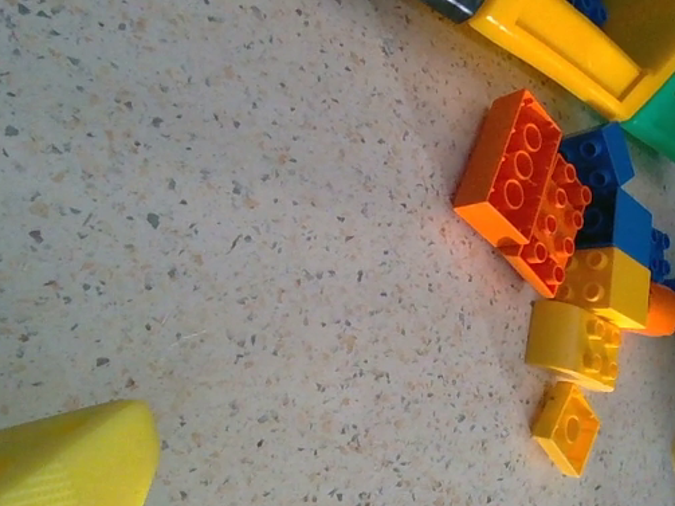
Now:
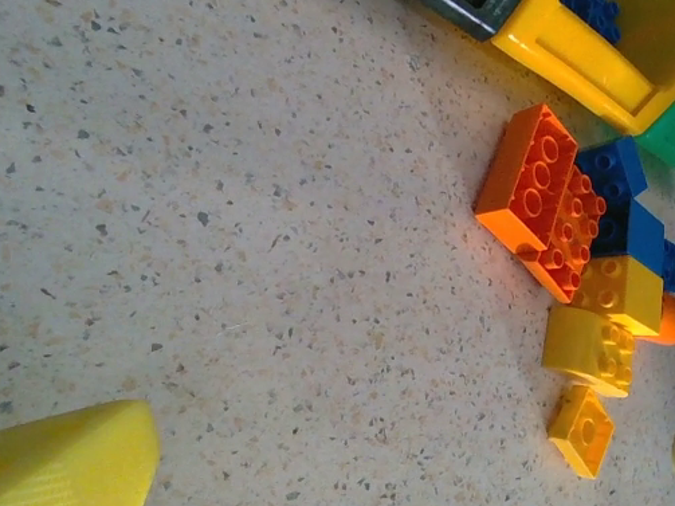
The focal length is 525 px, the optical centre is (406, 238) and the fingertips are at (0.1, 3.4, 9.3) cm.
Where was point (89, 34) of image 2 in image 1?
[15, 18]
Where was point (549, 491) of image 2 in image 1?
[533, 491]
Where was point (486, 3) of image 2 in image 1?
out of view
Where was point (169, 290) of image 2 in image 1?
[116, 299]
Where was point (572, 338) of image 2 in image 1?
[556, 334]
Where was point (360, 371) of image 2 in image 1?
[330, 377]
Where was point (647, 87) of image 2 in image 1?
[634, 71]
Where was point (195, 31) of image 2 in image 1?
[140, 15]
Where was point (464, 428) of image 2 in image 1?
[443, 431]
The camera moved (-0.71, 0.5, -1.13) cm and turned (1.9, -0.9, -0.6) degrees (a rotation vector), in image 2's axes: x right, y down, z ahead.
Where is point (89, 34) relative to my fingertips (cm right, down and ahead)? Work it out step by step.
In image 1: (15, 18)
Lens distortion: small
With the camera's turn undone = (15, 18) rotated by (-1.9, 0.9, 0.6) degrees = (35, 37)
Shift in x = 35 - 89 = -54 px
Pixels from centre = 35 - 406 = -371 px
Depth = (focal length * move right - pixels from centre * move ahead) / shift = (525 * (-0.71) - (-371) * (-1.13)) / (-54) = (-372.75 - 419.23) / (-54) = -791.98 / (-54) = 14.7 cm
Right of the camera ~ -9.0 cm
Down from the camera ~ -5.8 cm
Offset = (right, down, depth) - fingertips = (-9.0, -5.8, 14.7) - (0.1, 3.4, 9.3) = (-9.1, -9.2, 5.4) cm
Between the fingers? no
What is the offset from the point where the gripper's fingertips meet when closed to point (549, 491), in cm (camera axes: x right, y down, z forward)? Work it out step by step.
In image 1: (533, 491)
Lens distortion: small
With the camera's turn undone = (533, 491) rotated by (-1.9, 0.9, 0.6) degrees = (541, 515)
Shift in y = 515 - 491 = 24 px
Pixels from centre = 515 - 238 = 277 px
Depth = (focal length * move down - pixels from centre * move ahead) / shift = (525 * 0.5 - 277 * (-1.13)) / 24 = (262.5 - (-313.01)) / 24 = 575.51 / 24 = 24.0 cm
Right of the camera = (x - centre x) * depth / focal length = (549 - 406) * 24.0 / 525 = 6.5 cm
Down from the camera = (y - centre y) * depth / focal length = (491 - 238) * 24.0 / 525 = 11.6 cm
Offset = (right, down, depth) - fingertips = (6.5, 11.6, 24.0) - (0.1, 3.4, 9.3) = (6.4, 8.2, 14.7) cm
Between the fingers? no
